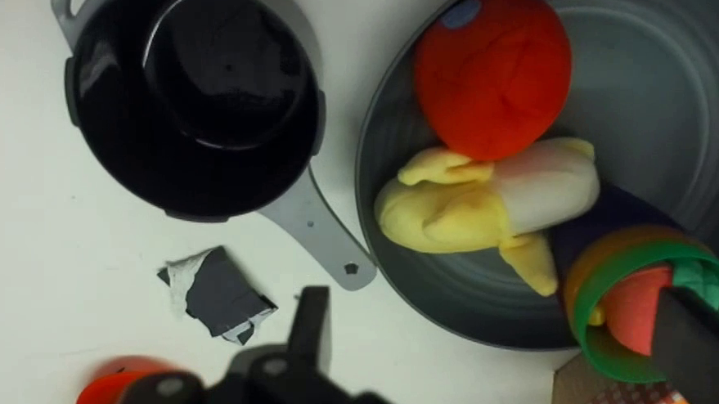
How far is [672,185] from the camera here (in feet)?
1.225

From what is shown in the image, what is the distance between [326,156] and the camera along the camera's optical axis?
37.6 centimetres

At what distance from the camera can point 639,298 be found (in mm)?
283

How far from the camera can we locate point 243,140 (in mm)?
362

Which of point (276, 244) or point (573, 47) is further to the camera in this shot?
point (276, 244)

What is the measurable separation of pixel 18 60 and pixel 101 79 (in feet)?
0.299

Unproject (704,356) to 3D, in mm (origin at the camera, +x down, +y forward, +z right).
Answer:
(35, 131, 77)

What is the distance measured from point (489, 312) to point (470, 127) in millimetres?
161

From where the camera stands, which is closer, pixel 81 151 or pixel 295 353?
pixel 295 353

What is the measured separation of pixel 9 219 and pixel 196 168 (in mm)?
151

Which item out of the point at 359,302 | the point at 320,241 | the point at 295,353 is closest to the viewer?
the point at 295,353

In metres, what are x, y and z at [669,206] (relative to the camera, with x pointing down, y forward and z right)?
(0.003, 0.378, 0.198)

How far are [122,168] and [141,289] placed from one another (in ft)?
0.482

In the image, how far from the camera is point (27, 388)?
1.506 feet

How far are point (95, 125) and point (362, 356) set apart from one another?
25.0 cm

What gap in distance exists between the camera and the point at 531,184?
312mm

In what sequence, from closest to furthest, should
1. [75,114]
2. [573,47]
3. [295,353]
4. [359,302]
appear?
[295,353]
[75,114]
[573,47]
[359,302]

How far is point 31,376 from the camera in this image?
17.88 inches

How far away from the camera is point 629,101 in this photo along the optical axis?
353 millimetres

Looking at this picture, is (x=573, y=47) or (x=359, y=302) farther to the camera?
(x=359, y=302)

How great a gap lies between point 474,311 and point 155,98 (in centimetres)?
23.9

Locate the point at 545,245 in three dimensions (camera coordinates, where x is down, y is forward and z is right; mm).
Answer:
(25, 332, 104)

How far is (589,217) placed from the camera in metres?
0.321
